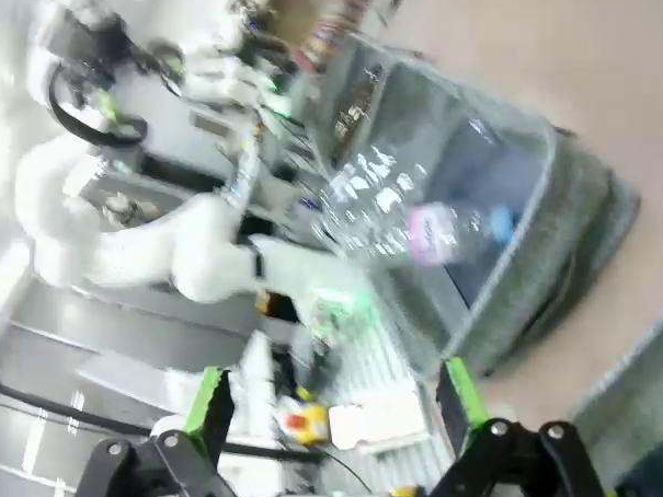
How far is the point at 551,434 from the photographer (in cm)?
8.5

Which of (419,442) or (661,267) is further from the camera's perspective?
(419,442)

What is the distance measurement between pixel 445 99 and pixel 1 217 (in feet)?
12.217

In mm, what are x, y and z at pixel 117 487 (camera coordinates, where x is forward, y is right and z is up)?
(73, -52, -58)

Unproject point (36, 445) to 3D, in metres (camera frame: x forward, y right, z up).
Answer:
(2.200, -2.315, -1.534)

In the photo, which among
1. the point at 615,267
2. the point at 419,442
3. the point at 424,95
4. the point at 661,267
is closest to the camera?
the point at 661,267

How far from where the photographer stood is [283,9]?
6.503 feet

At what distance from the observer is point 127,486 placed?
79 mm

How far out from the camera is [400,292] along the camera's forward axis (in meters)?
0.411

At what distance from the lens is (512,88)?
15.52 inches

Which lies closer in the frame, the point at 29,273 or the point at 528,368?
the point at 528,368

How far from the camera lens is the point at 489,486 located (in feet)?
0.242

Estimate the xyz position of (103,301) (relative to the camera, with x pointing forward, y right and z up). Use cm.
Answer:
(370.7, -242.4, -55.6)

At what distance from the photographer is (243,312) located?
4487 mm

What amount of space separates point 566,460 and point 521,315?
0.203 m

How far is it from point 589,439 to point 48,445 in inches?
136.51

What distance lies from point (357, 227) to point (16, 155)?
355.1cm

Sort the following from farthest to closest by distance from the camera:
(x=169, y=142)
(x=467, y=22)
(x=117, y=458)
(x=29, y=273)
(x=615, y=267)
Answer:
(x=169, y=142), (x=29, y=273), (x=467, y=22), (x=615, y=267), (x=117, y=458)

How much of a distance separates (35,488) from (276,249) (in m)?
3.004

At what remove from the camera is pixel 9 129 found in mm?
2313

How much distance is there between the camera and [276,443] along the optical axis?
0.877m

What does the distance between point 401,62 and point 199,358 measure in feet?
13.090

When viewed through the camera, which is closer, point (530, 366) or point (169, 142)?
point (530, 366)
